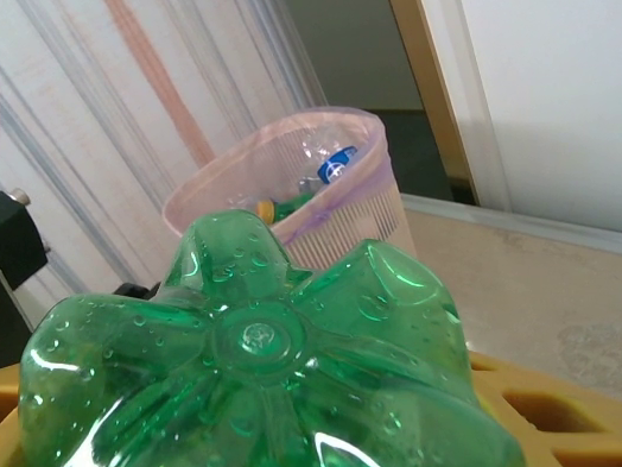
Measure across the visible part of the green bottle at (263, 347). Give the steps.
Actual size: about 5.3 cm
Endpoints: (27, 347), (464, 347)
Apparent size = 464 - 27 = 437 px
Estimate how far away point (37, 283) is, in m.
0.709
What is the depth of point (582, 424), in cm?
6.3
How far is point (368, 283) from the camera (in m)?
0.061
